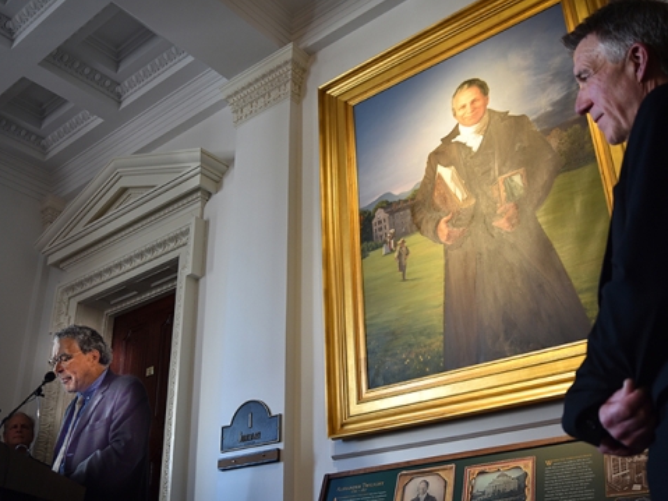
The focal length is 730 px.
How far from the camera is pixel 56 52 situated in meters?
6.46

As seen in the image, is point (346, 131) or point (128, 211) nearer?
point (346, 131)

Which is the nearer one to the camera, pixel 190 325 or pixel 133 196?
pixel 190 325

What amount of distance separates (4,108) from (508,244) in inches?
219

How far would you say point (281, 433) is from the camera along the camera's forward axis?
14.1 ft

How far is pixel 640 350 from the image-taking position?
4.38 feet

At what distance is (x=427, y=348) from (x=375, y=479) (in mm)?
738

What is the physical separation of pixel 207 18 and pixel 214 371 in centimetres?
257

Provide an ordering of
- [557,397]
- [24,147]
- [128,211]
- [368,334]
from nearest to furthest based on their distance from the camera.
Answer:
[557,397] < [368,334] < [128,211] < [24,147]

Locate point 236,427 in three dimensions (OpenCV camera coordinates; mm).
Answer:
(-606, 1098, 4534)

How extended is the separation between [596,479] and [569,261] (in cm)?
105

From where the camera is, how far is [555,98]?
13.2 feet

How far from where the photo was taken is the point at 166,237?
19.5ft

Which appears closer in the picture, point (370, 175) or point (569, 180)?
point (569, 180)

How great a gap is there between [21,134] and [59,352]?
3384 mm

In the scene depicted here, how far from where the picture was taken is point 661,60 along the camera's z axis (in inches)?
67.6

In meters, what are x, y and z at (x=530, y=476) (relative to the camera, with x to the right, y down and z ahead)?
(0.86, 0.99, 3.27)

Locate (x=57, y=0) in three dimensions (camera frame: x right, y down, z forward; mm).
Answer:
(-2195, -1985, 5749)

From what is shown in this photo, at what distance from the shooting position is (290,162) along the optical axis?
519 centimetres

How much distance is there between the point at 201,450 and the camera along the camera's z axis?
4956 mm

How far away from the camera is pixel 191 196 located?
19.3 feet

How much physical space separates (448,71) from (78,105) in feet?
12.7

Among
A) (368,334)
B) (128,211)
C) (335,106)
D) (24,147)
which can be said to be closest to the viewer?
(368,334)
